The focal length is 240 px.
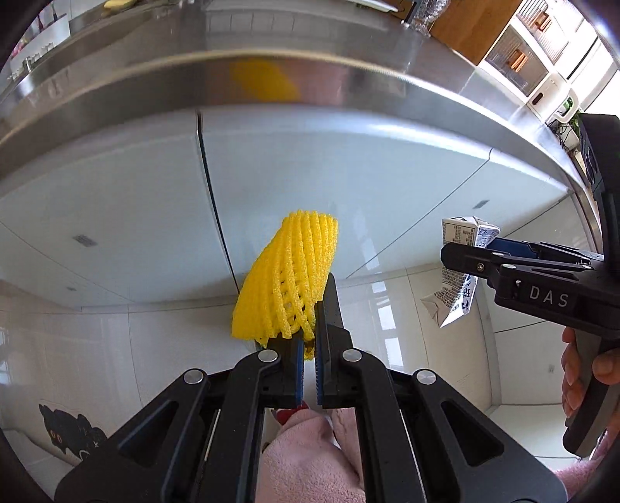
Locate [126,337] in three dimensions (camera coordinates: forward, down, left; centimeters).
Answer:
(64.4, 32.7, 68.6)

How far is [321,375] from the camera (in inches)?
2.90

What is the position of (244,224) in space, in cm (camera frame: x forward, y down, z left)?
(32.5, -3.6, 9.3)

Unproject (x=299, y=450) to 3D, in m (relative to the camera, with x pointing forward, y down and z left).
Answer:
(0.393, 0.449, 0.025)

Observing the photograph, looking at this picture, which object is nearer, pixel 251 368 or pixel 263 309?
pixel 251 368

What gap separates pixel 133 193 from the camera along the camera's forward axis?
0.192 meters

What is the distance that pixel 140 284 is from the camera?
481mm

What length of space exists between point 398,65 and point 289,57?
89 millimetres

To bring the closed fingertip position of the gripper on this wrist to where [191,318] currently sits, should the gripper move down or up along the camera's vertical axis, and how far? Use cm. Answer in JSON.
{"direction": "down", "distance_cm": 20.7}

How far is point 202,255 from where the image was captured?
0.397 meters

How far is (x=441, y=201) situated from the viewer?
380mm

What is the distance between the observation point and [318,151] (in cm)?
20.6

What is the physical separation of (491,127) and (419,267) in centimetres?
95.4

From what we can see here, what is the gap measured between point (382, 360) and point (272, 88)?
950mm

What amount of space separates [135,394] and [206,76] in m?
0.987

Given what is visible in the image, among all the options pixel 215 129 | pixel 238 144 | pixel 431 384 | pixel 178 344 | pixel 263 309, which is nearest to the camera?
pixel 431 384

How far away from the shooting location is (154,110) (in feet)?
0.353

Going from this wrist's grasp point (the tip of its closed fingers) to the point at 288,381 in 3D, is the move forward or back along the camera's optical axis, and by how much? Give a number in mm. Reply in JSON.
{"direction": "back", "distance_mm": 60}

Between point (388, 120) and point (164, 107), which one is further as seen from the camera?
point (388, 120)

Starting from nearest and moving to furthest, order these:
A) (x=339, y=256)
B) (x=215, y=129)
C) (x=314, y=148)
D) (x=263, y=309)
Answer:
1. (x=263, y=309)
2. (x=215, y=129)
3. (x=314, y=148)
4. (x=339, y=256)

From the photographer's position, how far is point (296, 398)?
0.215 ft

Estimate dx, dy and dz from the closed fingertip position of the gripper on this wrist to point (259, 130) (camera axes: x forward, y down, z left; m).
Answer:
(0.034, -0.126, 0.039)

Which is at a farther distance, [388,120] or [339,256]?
[339,256]

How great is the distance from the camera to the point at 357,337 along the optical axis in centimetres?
85.1

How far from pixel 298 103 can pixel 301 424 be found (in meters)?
0.674

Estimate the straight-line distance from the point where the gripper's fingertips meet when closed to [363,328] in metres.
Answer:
0.813

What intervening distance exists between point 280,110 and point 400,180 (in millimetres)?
197
